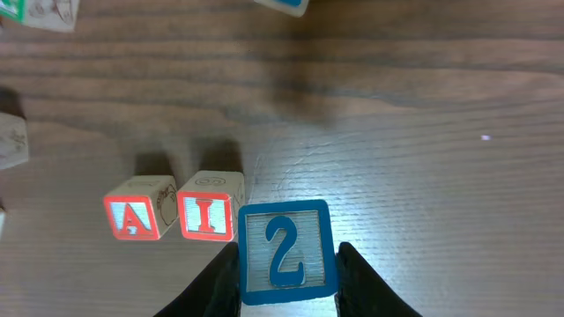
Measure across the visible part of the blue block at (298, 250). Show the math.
Actual size ≈ 2.8 cm
Edge pixels: (239, 256), (333, 248)
Size in the image = sqrt((333 - 239)^2 + (256 - 248)^2) = 94 px
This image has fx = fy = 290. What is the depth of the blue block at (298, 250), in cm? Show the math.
Depth = focal length * actual size / size in the image = 290 * 2.8 / 94 = 8.6 cm
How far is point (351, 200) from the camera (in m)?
0.177
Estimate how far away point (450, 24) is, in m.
0.139
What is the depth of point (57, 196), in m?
0.203
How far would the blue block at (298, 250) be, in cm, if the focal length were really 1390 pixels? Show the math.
Depth = focal length * actual size / size in the image = 1390 * 2.8 / 94 = 41.4 cm
